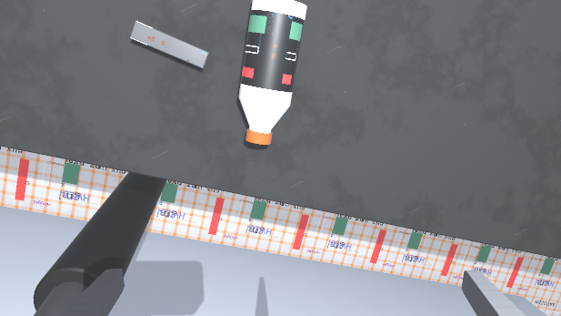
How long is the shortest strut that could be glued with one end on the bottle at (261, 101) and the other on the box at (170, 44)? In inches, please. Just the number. 1.6
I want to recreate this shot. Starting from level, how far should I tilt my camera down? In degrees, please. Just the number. 74
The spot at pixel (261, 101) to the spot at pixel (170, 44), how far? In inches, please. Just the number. 4.7
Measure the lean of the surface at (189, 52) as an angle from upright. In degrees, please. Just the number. 90
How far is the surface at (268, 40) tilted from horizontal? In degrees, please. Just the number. 17
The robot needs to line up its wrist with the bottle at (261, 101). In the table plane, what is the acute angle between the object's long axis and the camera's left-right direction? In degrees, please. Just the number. 80
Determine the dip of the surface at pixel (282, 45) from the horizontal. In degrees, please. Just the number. 12
